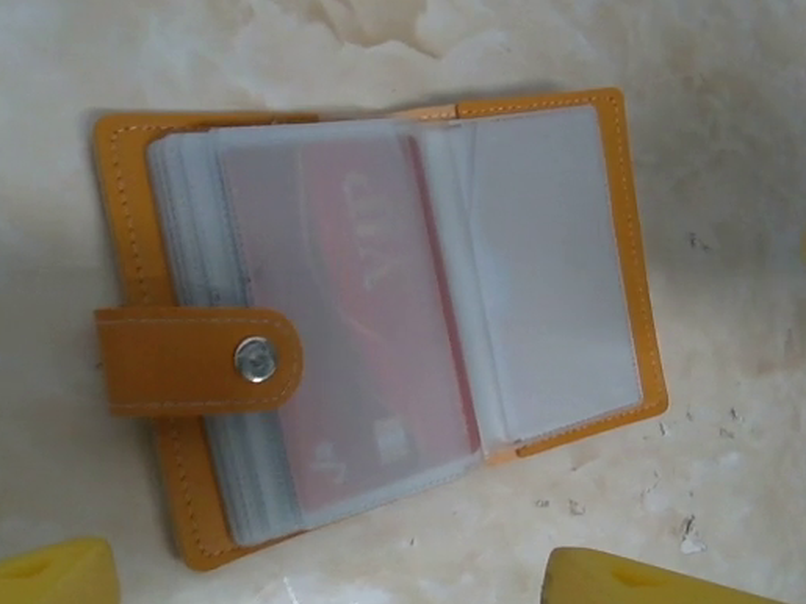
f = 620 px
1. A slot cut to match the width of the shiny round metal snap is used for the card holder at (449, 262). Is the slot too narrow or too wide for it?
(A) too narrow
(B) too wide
(A) too narrow
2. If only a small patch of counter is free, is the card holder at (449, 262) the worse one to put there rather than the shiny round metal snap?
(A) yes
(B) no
(A) yes
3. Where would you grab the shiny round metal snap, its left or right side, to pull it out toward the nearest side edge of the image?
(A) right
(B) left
(B) left
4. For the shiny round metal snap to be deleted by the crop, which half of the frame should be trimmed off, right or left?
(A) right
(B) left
(B) left
